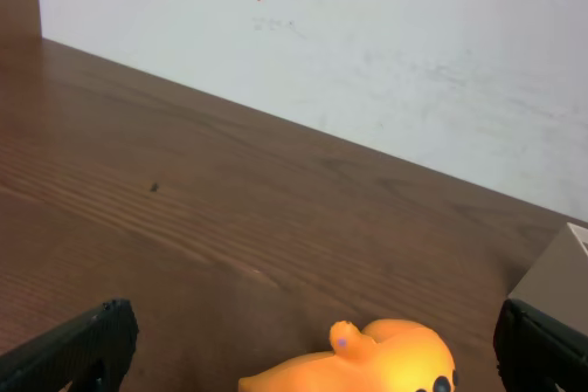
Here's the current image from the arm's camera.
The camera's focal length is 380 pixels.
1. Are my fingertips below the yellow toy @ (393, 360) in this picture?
no
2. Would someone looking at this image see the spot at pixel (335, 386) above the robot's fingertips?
no
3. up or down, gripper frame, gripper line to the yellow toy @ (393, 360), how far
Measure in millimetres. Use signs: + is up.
-108
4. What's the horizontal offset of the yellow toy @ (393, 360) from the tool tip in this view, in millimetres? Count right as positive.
+47
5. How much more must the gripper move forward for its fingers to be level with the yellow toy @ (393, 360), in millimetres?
76
